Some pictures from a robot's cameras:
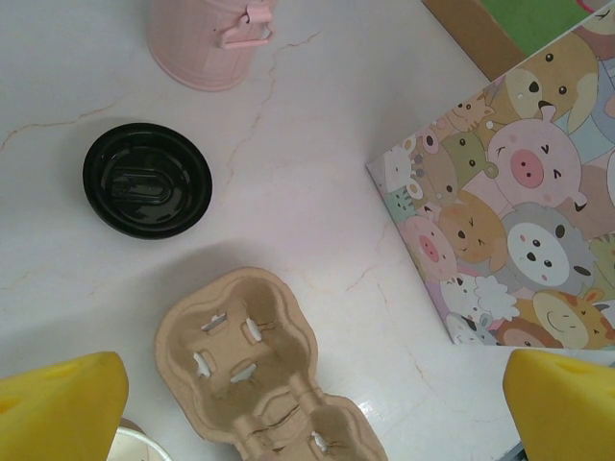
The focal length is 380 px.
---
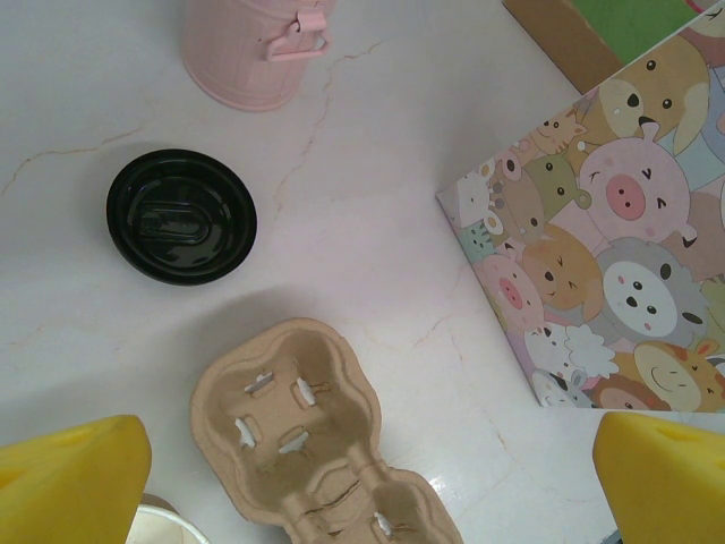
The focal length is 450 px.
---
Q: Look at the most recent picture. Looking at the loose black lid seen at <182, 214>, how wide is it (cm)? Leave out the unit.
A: 8.9
